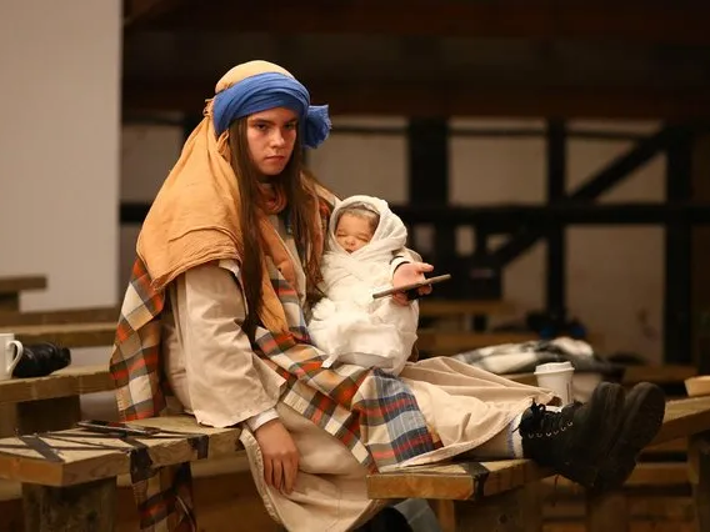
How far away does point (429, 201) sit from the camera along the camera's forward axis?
13333 millimetres

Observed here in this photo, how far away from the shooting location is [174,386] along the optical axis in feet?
16.7

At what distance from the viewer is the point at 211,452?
4678 mm

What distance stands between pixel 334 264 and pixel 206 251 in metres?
0.55

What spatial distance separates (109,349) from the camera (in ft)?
30.5

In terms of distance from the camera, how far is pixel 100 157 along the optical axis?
9.28m

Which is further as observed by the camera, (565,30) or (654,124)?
(654,124)

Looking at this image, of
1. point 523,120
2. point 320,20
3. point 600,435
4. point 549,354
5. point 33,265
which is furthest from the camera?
point 523,120

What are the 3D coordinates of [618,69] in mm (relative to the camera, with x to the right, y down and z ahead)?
(1515, -1134, 13351)

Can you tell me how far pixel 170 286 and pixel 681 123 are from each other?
917 centimetres

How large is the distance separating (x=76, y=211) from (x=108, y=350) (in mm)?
576

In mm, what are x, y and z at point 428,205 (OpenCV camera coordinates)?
(410, -340, 13001)

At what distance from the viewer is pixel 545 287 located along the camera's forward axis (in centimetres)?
1385

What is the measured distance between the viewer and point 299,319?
5063 mm

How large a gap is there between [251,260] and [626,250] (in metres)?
9.45

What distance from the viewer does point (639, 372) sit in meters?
9.65

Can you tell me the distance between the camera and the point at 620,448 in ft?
15.1

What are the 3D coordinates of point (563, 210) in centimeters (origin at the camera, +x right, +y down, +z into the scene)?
(118, -32, 1314)

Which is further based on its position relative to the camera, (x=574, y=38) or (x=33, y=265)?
(x=574, y=38)

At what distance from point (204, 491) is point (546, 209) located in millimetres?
7107

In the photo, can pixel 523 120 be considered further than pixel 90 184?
Yes

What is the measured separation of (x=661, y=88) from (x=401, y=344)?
341 inches

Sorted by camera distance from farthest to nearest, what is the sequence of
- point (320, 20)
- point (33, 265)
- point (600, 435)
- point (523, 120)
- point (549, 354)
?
point (523, 120)
point (320, 20)
point (33, 265)
point (549, 354)
point (600, 435)
